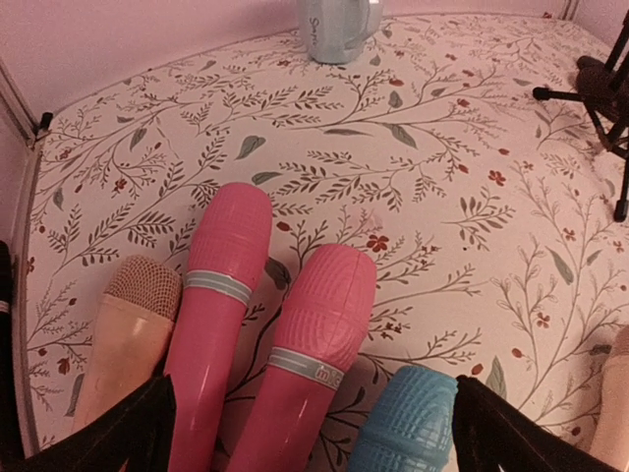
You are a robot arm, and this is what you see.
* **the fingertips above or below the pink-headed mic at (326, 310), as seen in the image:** Below.
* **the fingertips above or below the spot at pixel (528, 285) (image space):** Below.
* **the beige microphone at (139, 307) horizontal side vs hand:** Left.
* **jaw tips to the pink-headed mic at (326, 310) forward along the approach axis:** 2.3 inches.
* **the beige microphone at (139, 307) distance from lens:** 5.8 inches.
